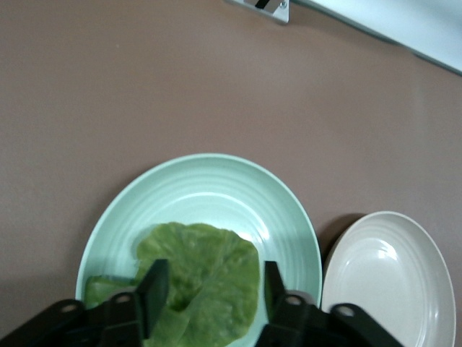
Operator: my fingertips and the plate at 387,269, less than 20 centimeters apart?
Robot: No.
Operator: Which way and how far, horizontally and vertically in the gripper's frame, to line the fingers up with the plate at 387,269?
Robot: Right: 19.1 centimeters / down: 6.1 centimeters.
